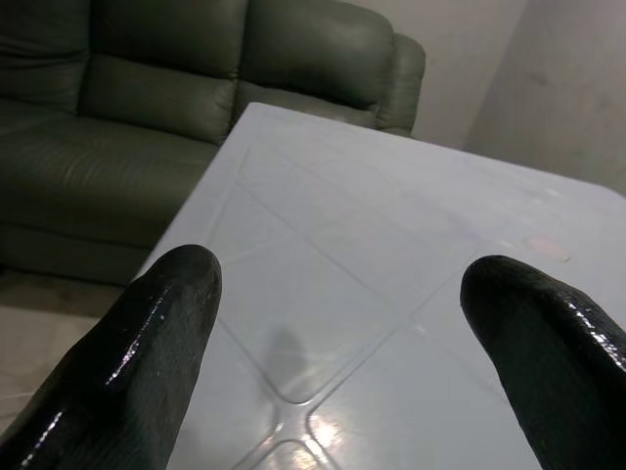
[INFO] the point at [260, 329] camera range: 8.5 in
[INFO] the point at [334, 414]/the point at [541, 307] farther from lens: the point at [334, 414]
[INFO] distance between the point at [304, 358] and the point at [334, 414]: 1.3 in
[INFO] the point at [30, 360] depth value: 33.8 in
